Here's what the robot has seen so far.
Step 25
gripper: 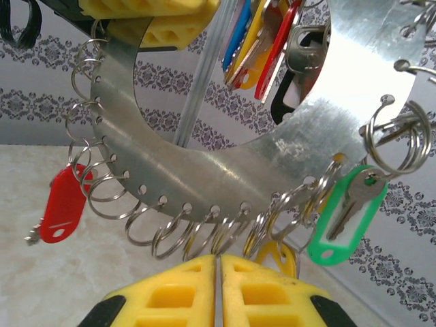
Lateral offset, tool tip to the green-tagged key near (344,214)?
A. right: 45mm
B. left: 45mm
A. right: 45mm
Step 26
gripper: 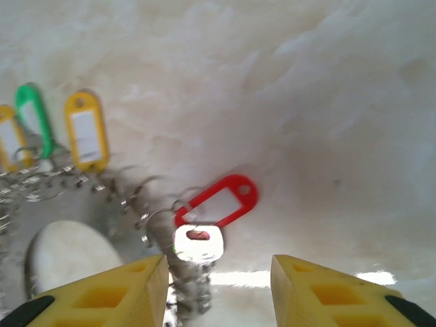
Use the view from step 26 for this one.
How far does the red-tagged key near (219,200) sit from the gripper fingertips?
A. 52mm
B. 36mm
A. 52mm
